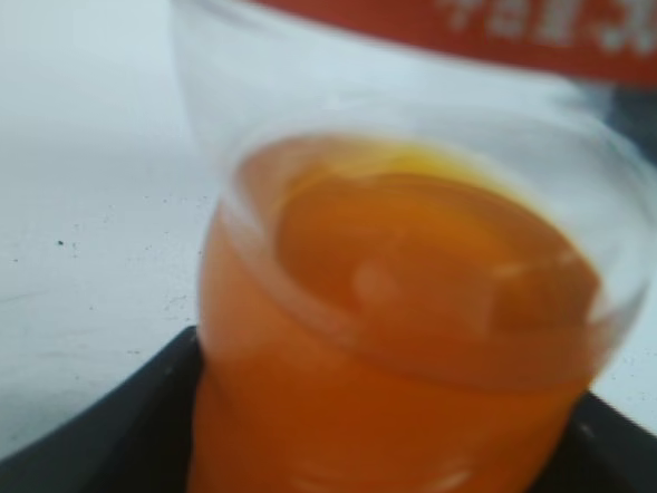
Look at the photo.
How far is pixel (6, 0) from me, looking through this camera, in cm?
35.0 centimeters
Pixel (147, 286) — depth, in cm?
17.0 centimeters
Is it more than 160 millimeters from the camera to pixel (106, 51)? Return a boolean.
true
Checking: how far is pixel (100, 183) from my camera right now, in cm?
20.9 centimeters
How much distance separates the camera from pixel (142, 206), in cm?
20.1 centimeters
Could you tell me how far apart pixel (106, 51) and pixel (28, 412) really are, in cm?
23.9 centimeters
